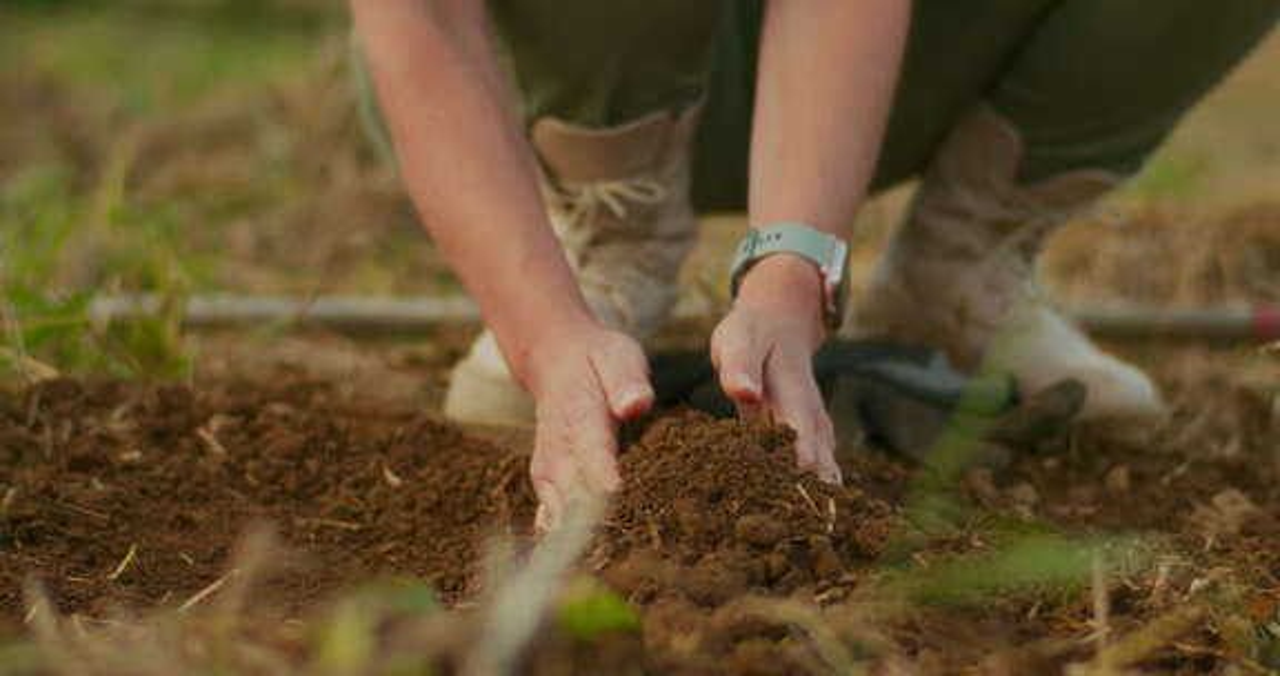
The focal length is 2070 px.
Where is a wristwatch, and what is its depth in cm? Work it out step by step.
Pixel: (805, 250)
Edge pixels: (745, 239), (847, 281)
Span in pixels = √((847 − 745)² + (281 − 239)²) = 110 px
True span ≈ 6.1 cm
Depth = focal length × true span ÷ span in pixels = 2070 × 6.1 ÷ 110 = 114.8 cm
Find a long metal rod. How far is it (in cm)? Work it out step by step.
Pixel: (685, 312)
Edge pixels: (98, 312), (1272, 330)
Span in pixels = √((1272 − 98)² + (330 − 312)²) = 1174 px
True span ≈ 96.0 cm
Depth = focal length × true span ÷ span in pixels = 2070 × 96.0 ÷ 1174 = 169.3 cm
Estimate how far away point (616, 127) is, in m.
1.383
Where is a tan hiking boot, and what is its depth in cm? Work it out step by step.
Pixel: (598, 241)
Edge pixels: (490, 423), (692, 107)
Span in pixels = √((692 − 490)² + (423 − 107)²) = 375 px
True span ≈ 25.8 cm
Depth = focal length × true span ÷ span in pixels = 2070 × 25.8 ÷ 375 = 142.4 cm
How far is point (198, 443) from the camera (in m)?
1.312
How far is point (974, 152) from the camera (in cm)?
147.5
